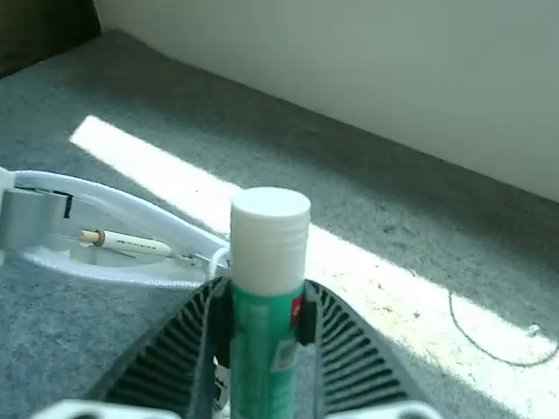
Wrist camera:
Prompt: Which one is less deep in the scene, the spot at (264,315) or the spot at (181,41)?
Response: Going with the spot at (264,315).

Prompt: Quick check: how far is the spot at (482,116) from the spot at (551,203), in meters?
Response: Roughly 0.12 m.

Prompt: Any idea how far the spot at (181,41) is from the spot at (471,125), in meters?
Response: About 0.43 m, straight-line.

